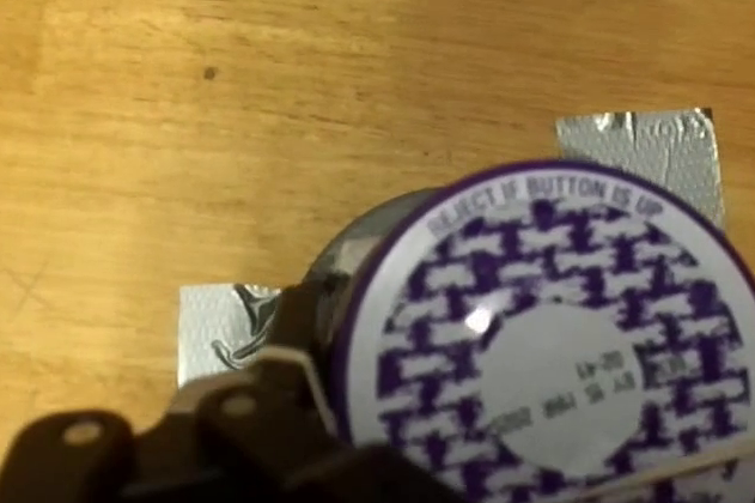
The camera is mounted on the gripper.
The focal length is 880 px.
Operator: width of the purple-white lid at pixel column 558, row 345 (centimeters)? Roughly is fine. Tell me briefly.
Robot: About 6 centimetres.
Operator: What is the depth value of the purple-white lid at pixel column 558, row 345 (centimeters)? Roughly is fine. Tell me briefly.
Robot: Its depth is about 12 centimetres.
